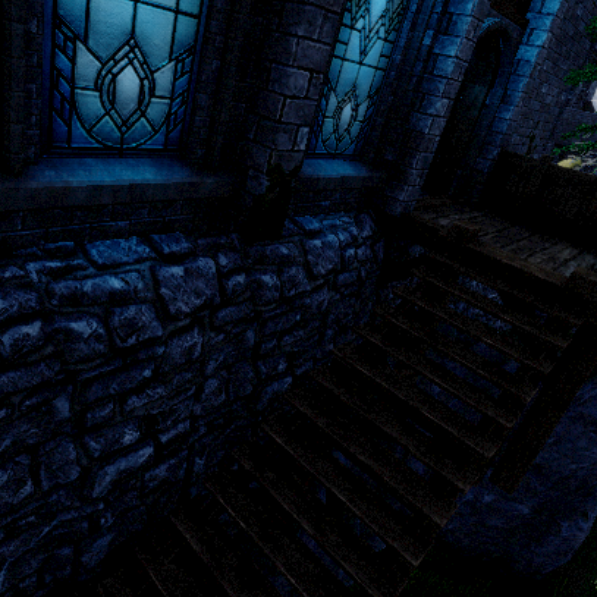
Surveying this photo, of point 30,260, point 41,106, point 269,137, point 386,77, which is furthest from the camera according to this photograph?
point 386,77

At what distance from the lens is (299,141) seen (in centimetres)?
445

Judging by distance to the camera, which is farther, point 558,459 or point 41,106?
point 558,459

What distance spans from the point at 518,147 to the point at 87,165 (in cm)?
1040

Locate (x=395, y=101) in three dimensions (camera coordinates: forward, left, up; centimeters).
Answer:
(607, -123, 258)

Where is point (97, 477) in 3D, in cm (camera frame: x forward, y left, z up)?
(401, 174, -152)

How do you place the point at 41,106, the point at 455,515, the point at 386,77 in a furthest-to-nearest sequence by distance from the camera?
the point at 455,515 > the point at 386,77 > the point at 41,106

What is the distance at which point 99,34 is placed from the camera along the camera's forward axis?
9.97ft

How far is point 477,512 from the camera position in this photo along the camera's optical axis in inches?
406

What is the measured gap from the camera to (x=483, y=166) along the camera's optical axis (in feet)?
29.2

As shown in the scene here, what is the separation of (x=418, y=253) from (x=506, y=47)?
3588 millimetres

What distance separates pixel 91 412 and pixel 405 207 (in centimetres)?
510

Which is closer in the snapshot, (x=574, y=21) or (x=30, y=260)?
(x=30, y=260)

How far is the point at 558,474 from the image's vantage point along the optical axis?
9.52 m

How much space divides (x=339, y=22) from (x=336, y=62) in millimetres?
546

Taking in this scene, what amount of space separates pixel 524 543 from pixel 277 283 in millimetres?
9509

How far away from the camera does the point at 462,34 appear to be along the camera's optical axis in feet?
19.2

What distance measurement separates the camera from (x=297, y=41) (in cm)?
386

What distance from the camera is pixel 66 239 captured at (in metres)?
3.55

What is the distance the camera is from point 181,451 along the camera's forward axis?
4.88 meters

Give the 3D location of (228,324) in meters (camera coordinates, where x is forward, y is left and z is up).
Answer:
(4.74, 0.73, -0.25)

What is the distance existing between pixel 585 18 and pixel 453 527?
11.3m

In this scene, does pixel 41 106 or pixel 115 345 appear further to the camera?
pixel 115 345
